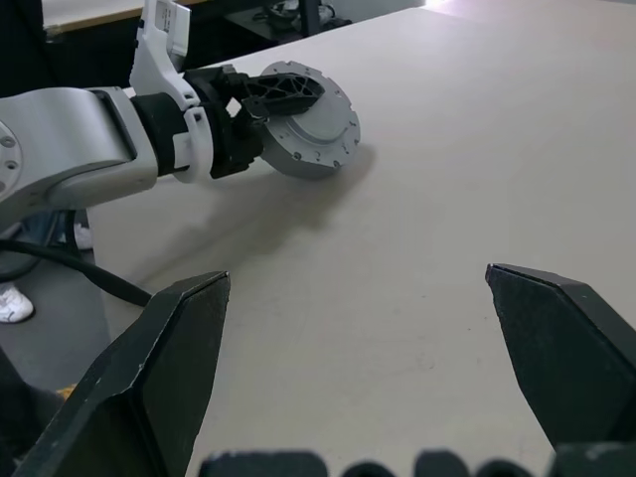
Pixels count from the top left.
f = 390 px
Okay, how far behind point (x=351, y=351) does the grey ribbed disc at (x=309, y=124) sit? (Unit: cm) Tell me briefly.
The grey ribbed disc at (x=309, y=124) sits 7.6 centimeters further back.
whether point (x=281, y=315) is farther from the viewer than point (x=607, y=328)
Yes
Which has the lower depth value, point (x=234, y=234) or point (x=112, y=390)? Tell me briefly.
Point (x=112, y=390).
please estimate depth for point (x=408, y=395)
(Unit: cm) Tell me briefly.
It's roughly 18.6 centimeters from the lens.
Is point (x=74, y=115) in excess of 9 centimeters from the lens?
Yes
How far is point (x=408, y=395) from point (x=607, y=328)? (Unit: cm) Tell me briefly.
Estimated: 13.5 centimeters.
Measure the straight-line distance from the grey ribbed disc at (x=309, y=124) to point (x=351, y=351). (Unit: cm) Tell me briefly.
About 16.4 centimeters apart.
